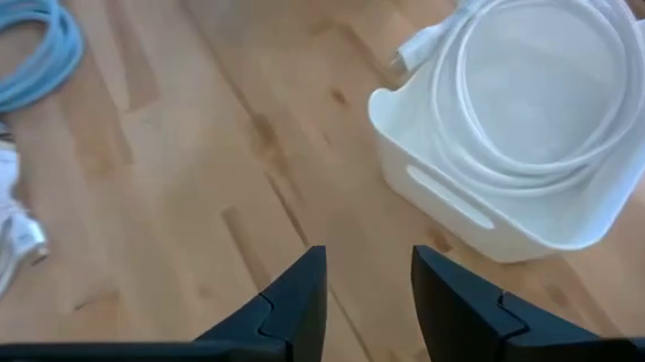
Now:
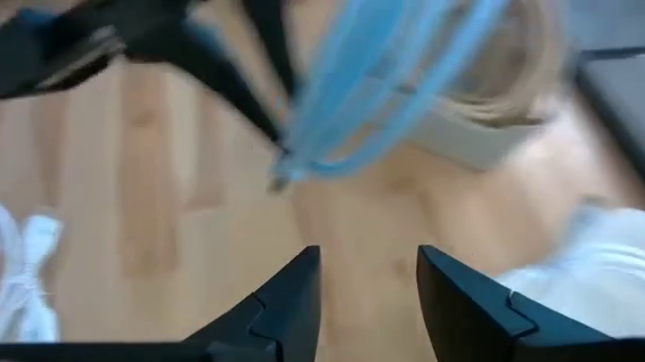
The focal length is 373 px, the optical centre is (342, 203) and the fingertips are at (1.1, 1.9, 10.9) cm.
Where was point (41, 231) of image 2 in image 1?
[2, 160]
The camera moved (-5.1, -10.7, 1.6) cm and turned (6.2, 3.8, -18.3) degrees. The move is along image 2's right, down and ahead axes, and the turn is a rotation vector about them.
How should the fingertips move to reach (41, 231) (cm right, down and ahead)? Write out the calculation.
In image 1: (2, 160)
Lens distortion: small
Without the rotation = (2, 160) rotated by (-6.2, -3.8, 18.3) degrees = (-11, 86)
Disparity in y = 86 - 231 = -145 px
Pixels from centre = 86 - 203 = -117 px
Depth = (focal length · move down - pixels from centre · move ahead) / disparity = (373 · (-10.7) - (-117) · 1.6) / (-145) = (-3991.1 - (-187.2)) / (-145) = -3803.9 / (-145) = 26.2 cm
Right of the camera ≈ -21.5 cm
Down from the camera ≈ 2.0 cm
From the fingertips = (right, down, depth) - fingertips = (-21.5, 2.0, 26.2) - (1.1, 1.9, 10.9) = (-22.6, 0.1, 15.3) cm
Between the fingers? no
